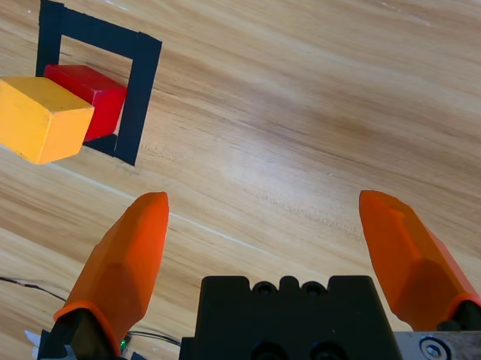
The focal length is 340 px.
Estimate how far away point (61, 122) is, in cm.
20.2
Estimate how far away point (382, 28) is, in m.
0.214
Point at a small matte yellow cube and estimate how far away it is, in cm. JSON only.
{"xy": [36, 117], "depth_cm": 19.5}
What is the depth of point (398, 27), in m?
0.212
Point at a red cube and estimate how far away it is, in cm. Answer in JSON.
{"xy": [88, 83], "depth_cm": 23.1}
